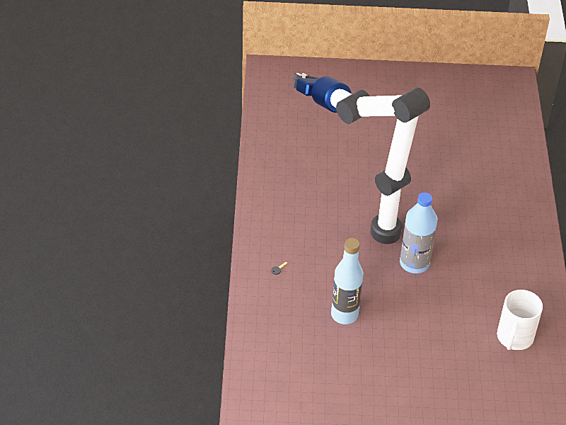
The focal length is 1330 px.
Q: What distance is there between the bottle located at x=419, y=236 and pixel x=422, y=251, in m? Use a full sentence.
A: Going straight from the bottle located at x=419, y=236 to pixel x=422, y=251 covers 0.05 m.
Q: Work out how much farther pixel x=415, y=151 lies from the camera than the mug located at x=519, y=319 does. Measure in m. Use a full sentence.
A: Behind the mug located at x=519, y=319, at a greater camera distance, sits pixel x=415, y=151, by 0.48 m.
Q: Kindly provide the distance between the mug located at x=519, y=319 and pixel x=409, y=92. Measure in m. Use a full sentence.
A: distance from the mug located at x=519, y=319 to pixel x=409, y=92 is roughly 0.53 m
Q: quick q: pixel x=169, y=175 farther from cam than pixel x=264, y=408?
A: Yep
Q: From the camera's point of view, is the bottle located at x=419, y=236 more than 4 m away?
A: Nope
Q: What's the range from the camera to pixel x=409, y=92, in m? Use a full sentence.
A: Looking through the camera, pixel x=409, y=92 is about 2.74 m away.
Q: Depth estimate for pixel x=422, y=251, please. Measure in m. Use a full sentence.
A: The depth at pixel x=422, y=251 is 2.94 m.
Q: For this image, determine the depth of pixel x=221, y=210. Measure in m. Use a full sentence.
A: Looking through the camera, pixel x=221, y=210 is about 3.96 m away.
